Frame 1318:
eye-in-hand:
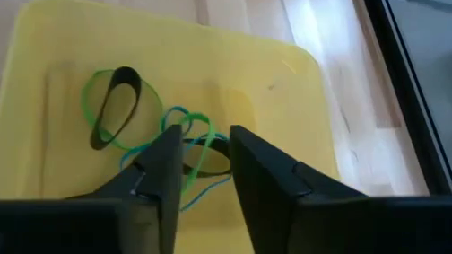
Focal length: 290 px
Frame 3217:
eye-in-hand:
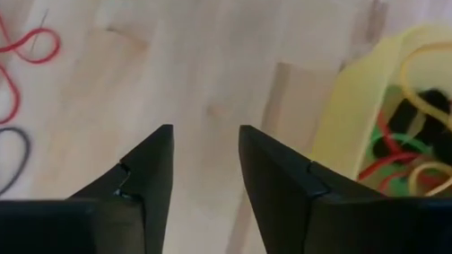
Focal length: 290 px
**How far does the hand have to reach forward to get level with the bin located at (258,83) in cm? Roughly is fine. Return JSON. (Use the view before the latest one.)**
{"estimate_cm": 13}

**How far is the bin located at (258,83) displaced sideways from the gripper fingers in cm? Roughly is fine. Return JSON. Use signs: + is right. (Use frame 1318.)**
{"right_cm": 5}

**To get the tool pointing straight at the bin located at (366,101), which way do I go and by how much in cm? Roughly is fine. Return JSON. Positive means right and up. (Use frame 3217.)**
{"right_cm": 8, "up_cm": 0}

